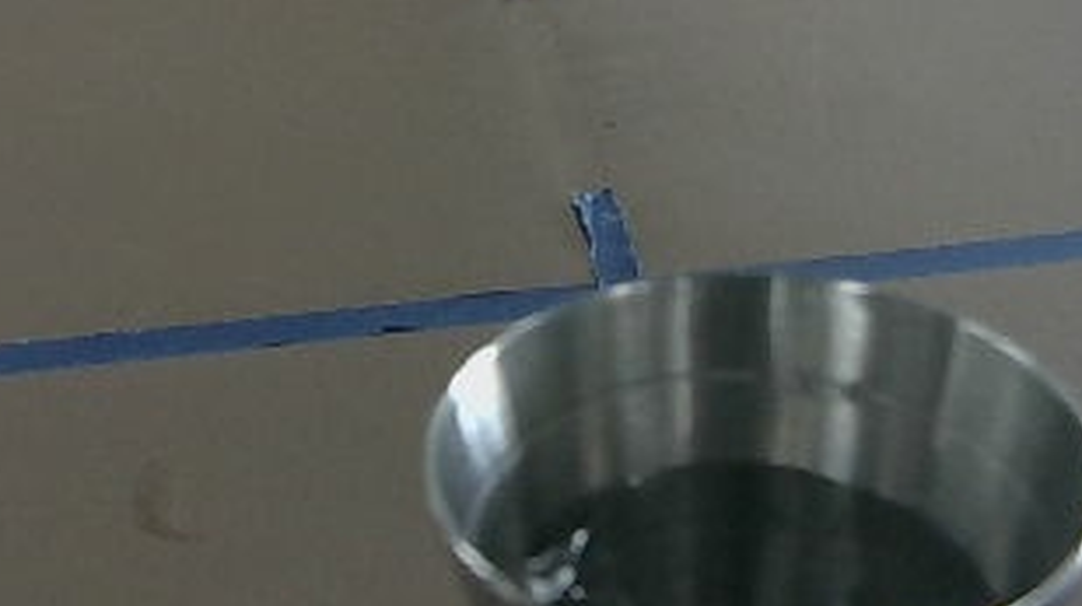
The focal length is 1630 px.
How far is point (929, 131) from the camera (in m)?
0.400
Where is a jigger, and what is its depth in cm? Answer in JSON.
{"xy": [768, 520], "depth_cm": 20.3}
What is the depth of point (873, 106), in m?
0.411
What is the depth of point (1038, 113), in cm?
41.0
